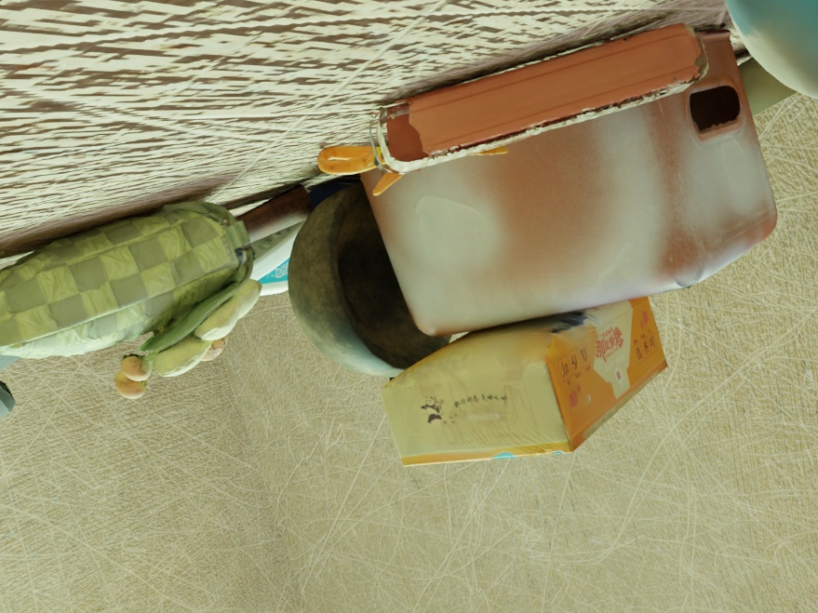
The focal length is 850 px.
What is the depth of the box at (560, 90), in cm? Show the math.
Opposite edges: (374, 144), (703, 52)
Real size ≈ 18.3 cm
Size in the image = sqrt((703 - 374)^2 + (144 - 52)^2) = 342 px
Distance = focal length * real size / size in the image = 850 * 18.3 / 342 = 45.5 cm
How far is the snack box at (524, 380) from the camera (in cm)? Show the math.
Opposite edges: (388, 420), (666, 362)
Real size ≈ 22.1 cm
Size in the image = sqrt((666 - 388)^2 + (420 - 362)^2) = 284 px
Distance = focal length * real size / size in the image = 850 * 22.1 / 284 = 66.1 cm
